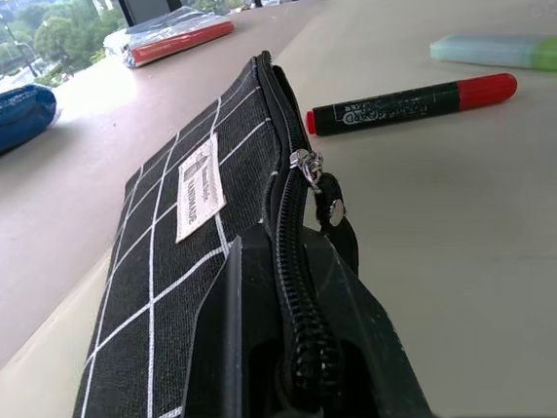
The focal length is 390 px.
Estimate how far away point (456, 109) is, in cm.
23.1
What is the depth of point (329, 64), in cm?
35.7
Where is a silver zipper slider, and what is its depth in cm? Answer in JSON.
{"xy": [309, 161], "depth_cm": 10.8}
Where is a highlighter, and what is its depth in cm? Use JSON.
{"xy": [534, 53], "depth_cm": 24.6}
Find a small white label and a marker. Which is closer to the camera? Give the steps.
Small white label: at (201, 192), depth ≈ 15.9 cm
Marker: at (463, 95), depth ≈ 22.4 cm
Depths: 15.9 < 22.4
Closer: small white label
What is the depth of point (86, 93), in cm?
53.2
